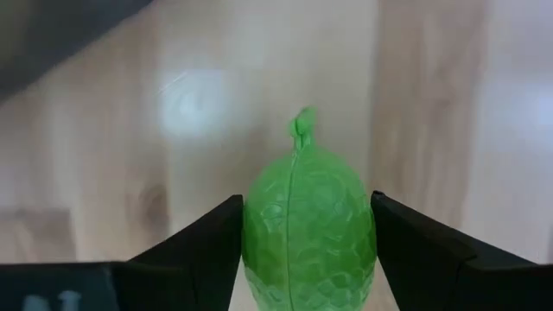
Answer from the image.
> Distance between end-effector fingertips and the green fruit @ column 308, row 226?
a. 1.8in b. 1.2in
b
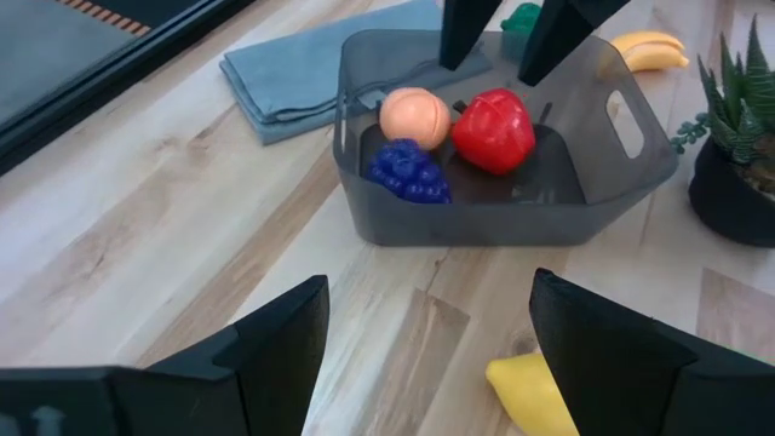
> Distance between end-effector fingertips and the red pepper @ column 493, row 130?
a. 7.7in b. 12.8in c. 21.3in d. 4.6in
a
